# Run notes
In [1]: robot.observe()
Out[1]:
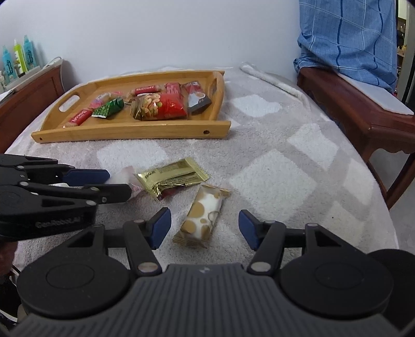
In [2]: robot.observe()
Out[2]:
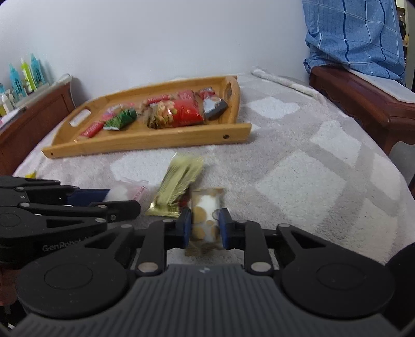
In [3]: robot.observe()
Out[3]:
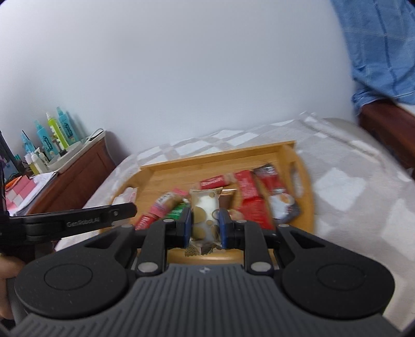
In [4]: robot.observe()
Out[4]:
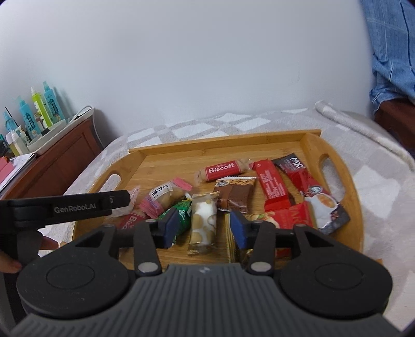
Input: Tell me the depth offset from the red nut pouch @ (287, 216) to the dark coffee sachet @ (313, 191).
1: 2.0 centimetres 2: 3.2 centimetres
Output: 2
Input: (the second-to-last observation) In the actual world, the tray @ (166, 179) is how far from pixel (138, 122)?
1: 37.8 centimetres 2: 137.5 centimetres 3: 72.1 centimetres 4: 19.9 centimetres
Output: 1
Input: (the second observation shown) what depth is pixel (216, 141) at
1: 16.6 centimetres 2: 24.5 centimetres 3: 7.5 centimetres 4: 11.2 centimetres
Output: 2
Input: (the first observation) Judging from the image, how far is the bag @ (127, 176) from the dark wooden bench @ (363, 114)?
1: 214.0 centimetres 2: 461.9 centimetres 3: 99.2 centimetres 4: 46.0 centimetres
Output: 4
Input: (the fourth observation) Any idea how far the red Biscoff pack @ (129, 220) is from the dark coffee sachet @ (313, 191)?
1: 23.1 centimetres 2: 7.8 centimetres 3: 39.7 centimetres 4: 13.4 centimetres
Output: 1
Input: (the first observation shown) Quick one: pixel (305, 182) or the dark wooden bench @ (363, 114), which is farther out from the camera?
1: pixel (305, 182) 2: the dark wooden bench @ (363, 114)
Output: 2
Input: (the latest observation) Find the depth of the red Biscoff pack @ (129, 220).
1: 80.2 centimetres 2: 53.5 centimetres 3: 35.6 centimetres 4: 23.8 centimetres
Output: 4
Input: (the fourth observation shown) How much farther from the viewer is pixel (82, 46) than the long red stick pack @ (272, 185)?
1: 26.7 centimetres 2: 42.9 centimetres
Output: 1
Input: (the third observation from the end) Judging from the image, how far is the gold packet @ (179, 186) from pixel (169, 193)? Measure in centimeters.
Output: 1.1 centimetres
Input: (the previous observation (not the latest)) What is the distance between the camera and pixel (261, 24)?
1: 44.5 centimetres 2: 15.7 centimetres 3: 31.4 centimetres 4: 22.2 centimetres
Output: 1
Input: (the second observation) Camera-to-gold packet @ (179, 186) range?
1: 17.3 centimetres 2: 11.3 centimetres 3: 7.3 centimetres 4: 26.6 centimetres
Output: 1
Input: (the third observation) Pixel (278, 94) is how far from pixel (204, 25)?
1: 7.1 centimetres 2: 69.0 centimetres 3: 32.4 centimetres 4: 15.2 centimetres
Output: 3
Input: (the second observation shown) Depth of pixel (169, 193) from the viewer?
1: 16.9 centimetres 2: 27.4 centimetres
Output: 1
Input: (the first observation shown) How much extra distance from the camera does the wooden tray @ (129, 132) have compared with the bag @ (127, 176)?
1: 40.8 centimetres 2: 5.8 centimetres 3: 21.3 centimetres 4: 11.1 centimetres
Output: 2
